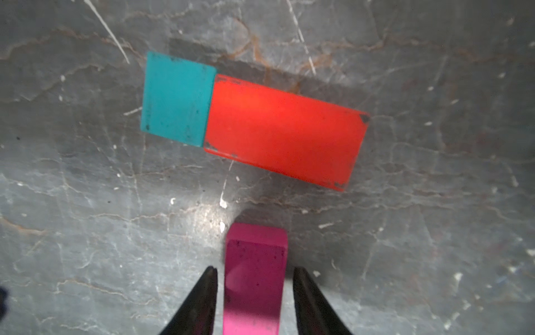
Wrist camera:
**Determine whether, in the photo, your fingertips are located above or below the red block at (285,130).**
below

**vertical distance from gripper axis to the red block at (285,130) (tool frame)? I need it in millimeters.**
up: 68

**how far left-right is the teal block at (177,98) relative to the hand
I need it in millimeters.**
left: 33

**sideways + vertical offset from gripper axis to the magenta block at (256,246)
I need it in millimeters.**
left: 1; up: 20

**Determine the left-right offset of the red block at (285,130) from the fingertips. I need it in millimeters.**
right: 10

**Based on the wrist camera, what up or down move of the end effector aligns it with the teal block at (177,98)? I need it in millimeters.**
up: 77

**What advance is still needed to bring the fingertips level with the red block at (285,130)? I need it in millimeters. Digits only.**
7

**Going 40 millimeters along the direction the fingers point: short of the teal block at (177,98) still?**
no

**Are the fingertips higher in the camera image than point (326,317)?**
yes

